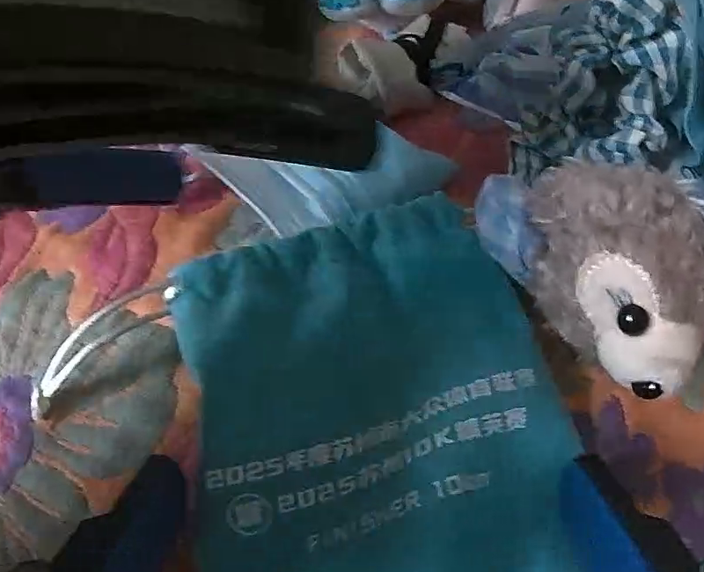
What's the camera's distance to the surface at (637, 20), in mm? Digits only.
104
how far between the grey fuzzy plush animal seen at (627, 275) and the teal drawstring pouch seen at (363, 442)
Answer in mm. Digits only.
68
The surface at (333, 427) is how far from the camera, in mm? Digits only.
122
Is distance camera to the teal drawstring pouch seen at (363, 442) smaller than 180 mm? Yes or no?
Yes
